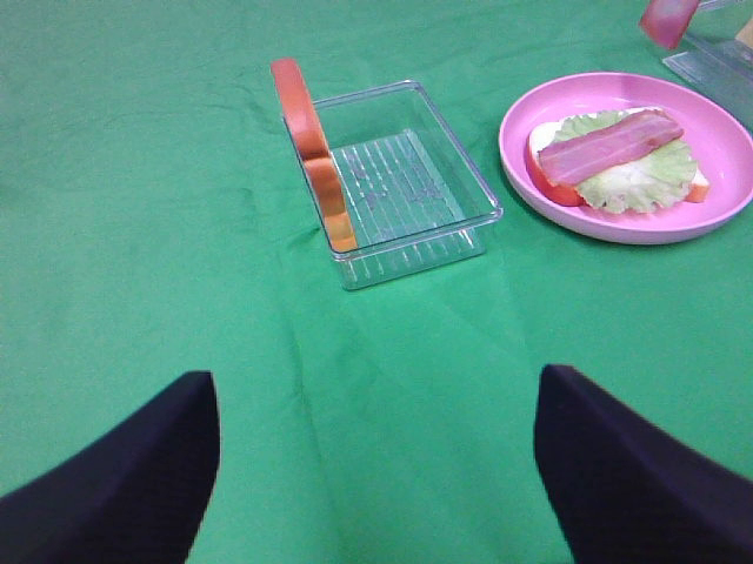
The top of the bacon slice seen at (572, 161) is 3.9 centimetres above the tabletop.
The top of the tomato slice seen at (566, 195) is 2.2 centimetres above the tabletop.
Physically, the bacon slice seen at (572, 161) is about 12.5 centimetres in length.
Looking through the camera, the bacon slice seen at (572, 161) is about 48.2 centimetres away.
